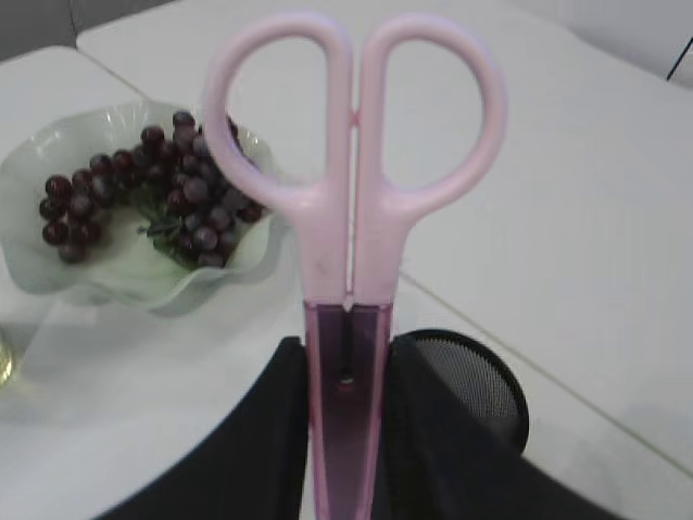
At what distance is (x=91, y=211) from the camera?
437 mm

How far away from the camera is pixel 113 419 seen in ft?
1.161

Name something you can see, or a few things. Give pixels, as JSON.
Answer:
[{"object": "pink scissors", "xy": [353, 216]}]

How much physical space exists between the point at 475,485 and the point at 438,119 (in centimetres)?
59.6

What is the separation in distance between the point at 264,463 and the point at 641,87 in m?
0.825

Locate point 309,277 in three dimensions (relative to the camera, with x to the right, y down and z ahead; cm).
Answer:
(-0.8, 0.4, 10.8)

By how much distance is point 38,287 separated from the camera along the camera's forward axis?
375 mm

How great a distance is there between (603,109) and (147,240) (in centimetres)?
57.7

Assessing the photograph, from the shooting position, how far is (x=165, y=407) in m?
0.363

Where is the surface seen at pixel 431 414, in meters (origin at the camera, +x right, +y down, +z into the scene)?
(0.013, 0.024, 0.085)

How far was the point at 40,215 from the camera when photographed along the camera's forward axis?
42.7cm

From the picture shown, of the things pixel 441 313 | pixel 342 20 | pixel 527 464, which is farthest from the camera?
pixel 342 20

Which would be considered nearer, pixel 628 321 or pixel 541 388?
pixel 541 388

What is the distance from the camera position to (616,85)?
0.727 m

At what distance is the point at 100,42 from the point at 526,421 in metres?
0.638

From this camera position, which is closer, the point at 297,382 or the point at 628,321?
the point at 297,382

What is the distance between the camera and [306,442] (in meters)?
0.108

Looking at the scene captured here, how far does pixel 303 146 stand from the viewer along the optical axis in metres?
0.562
